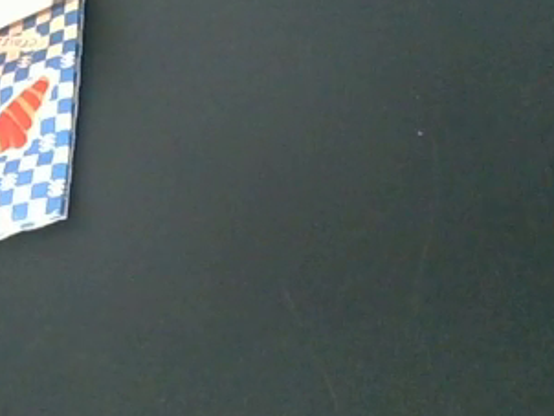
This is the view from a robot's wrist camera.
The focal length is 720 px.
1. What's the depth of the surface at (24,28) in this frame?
Roughly 0.471 m.
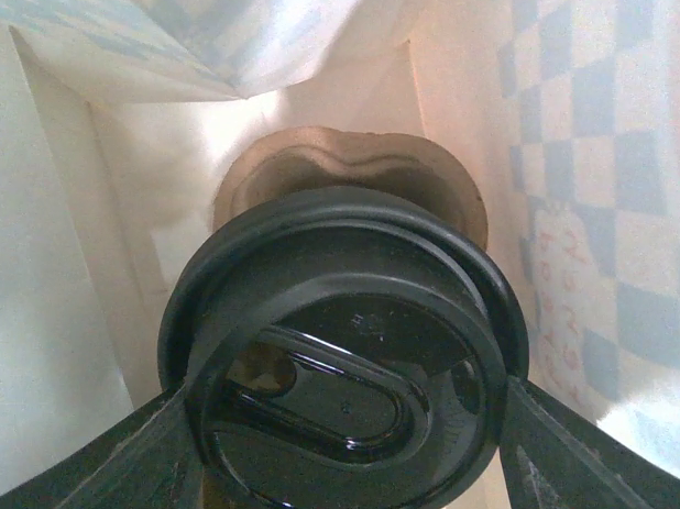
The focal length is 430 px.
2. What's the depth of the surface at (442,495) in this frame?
Roughly 0.097 m.
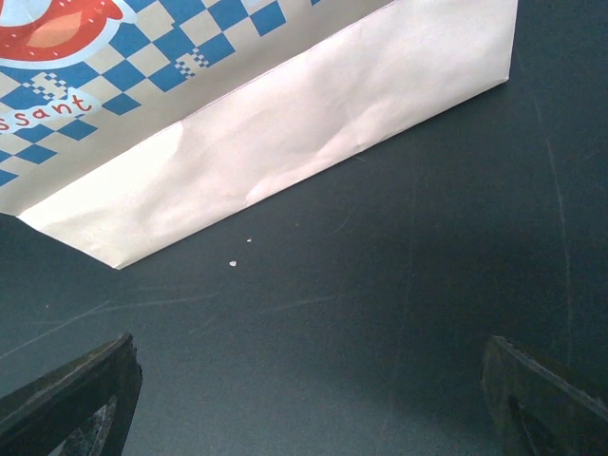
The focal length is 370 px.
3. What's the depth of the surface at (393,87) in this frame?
Roughly 0.198 m.
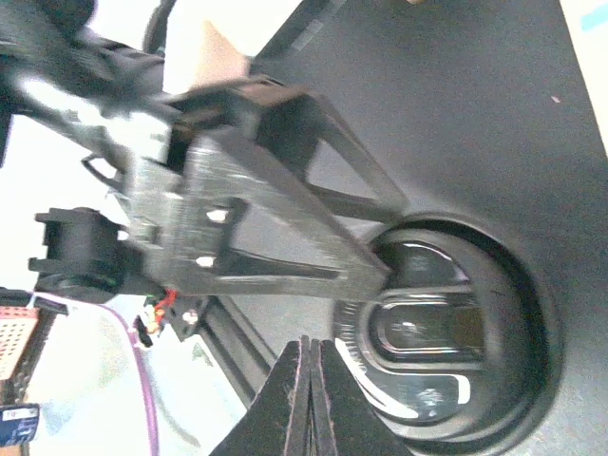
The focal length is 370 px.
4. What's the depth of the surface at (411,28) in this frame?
Roughly 0.303 m.
